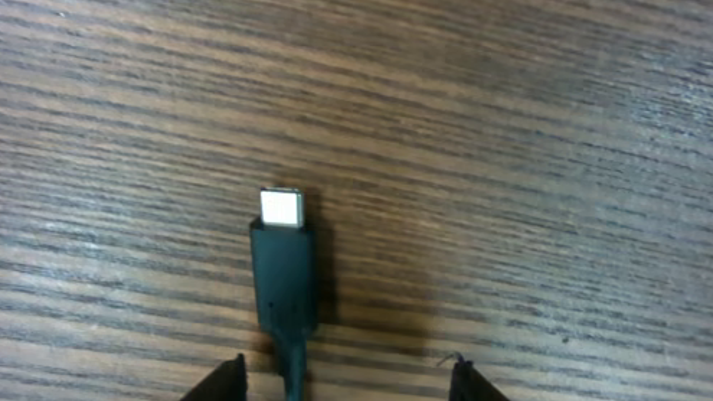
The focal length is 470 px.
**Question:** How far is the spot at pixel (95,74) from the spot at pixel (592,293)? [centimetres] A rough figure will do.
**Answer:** 10 centimetres

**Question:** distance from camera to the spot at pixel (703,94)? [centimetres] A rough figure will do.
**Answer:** 8 centimetres

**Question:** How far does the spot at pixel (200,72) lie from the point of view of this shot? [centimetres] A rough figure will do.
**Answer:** 8 centimetres

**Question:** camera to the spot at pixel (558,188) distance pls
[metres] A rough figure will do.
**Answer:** 0.09 metres

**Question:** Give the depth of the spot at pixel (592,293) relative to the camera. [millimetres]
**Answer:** 98 millimetres

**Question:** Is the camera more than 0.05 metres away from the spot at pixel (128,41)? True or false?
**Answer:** True

